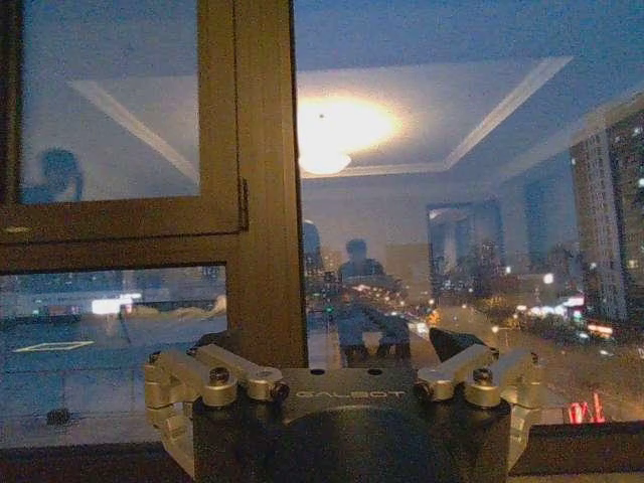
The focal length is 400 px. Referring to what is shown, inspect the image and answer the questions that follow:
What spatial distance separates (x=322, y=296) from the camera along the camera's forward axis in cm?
68.2
